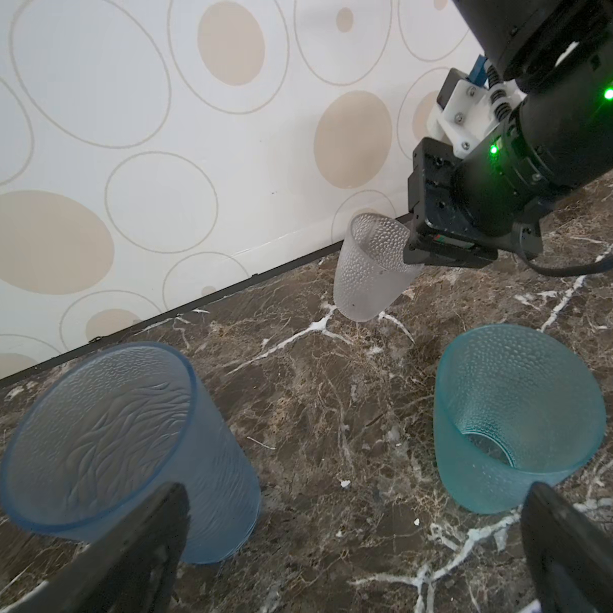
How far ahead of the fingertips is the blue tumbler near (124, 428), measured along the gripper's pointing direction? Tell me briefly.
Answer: 3.4 inches or so.
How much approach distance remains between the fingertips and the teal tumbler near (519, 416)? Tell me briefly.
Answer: Roughly 4.4 inches ahead of the tips.
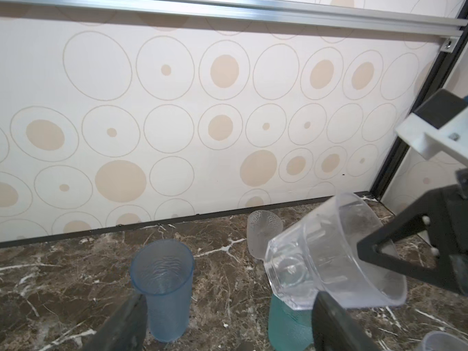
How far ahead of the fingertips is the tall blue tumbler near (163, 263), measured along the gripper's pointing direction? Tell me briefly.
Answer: 7.8 inches or so.
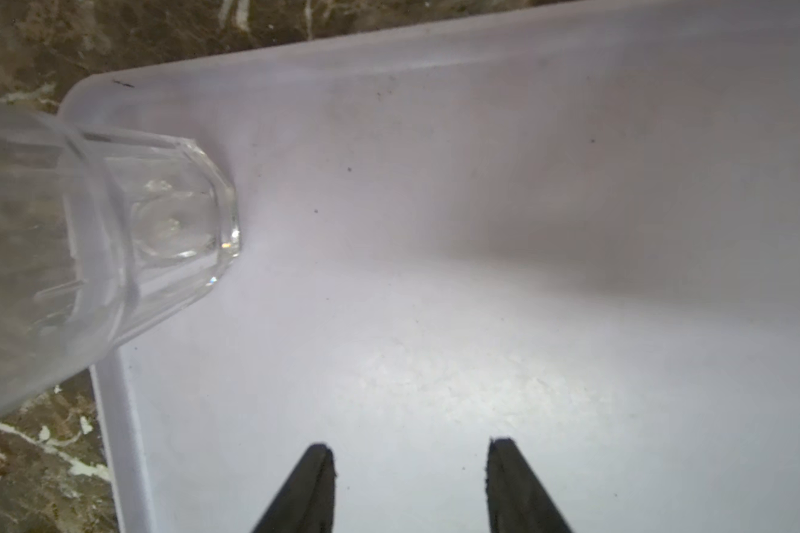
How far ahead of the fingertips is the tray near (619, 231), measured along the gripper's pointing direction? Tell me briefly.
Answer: 2.0 inches or so.
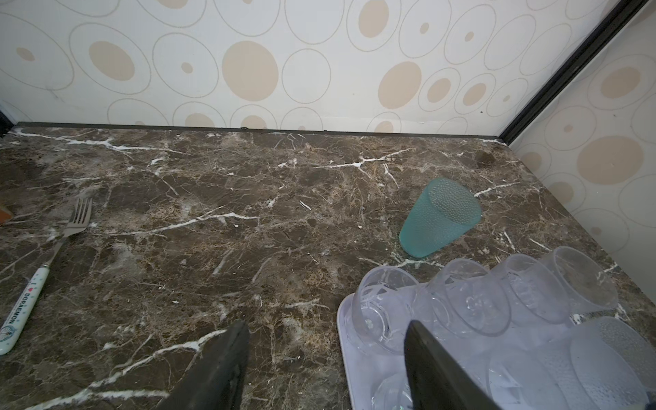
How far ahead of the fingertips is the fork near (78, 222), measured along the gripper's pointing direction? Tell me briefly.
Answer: 8.6 inches or so.
